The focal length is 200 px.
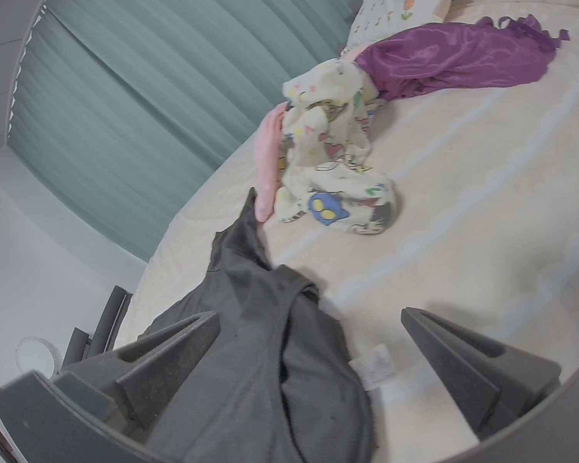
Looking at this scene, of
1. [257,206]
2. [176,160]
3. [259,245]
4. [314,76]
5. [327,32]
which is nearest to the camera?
[314,76]

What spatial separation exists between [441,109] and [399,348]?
250 millimetres

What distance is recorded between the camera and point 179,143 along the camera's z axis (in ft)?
4.468

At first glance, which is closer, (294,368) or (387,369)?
(387,369)

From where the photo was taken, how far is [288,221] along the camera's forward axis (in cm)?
25.5

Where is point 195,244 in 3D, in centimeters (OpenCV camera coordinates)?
(-25.8, 3.8, 52.4)

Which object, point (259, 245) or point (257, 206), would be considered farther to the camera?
point (257, 206)

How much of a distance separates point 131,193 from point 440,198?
2.229 meters

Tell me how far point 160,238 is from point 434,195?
2.444 metres

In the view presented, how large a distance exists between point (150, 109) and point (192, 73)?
429 millimetres

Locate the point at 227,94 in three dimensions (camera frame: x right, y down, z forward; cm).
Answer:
(-44.1, -92.8, 115.9)

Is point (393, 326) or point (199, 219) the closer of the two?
point (393, 326)

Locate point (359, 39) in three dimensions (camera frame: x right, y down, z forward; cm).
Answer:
(29.0, -82.4, 60.1)

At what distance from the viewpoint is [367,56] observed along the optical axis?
0.659 feet

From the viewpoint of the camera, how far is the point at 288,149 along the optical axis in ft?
0.798

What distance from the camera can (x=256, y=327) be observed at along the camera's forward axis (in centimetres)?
17.6

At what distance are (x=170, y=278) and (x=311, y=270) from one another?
0.508 metres

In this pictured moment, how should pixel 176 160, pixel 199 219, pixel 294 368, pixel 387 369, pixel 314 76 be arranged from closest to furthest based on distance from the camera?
pixel 387 369 < pixel 294 368 < pixel 314 76 < pixel 199 219 < pixel 176 160

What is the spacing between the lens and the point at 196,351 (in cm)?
7.4

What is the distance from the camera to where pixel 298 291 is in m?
0.157

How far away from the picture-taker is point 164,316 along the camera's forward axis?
0.390 metres

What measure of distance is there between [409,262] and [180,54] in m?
1.647

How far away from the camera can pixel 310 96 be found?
6.84 inches
